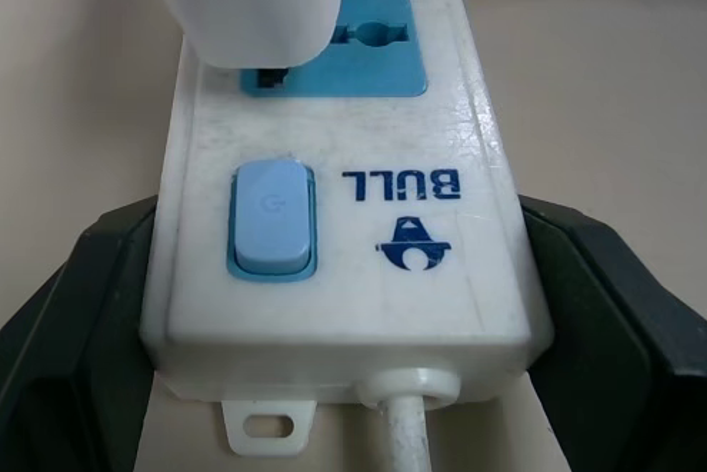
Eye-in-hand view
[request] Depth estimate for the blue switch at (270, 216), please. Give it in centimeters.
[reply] about 8.2 centimeters
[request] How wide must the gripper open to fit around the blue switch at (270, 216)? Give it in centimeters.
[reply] about 1.3 centimeters
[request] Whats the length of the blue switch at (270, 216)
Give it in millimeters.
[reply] about 19 millimeters
